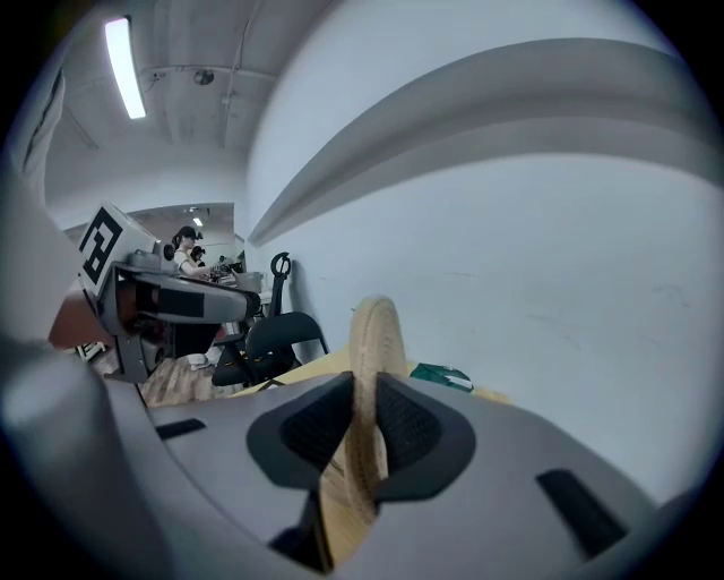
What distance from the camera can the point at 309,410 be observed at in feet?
0.224

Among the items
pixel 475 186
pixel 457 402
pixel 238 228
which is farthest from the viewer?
pixel 238 228

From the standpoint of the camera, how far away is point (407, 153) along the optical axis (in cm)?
43.9

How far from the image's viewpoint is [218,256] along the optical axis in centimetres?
392.8

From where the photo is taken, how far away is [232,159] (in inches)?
81.24

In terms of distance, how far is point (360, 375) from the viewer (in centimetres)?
10.6

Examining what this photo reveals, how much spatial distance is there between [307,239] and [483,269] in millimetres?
965

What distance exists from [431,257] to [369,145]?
44.5cm

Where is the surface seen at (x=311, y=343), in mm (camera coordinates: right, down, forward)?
(-401, 404, 1222)

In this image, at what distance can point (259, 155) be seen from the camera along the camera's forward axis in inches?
52.94

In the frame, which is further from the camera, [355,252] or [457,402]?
[355,252]

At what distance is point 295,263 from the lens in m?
1.229

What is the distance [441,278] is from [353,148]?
53.5cm

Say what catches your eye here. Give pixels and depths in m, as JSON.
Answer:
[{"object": "beige slipper", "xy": [372, 341], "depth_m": 0.120}]

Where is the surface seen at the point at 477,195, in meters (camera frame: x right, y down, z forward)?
(0.268, -0.225, 0.335)

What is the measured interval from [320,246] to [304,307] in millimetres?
529

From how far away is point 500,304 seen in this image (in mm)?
341

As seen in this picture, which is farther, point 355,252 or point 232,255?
point 232,255
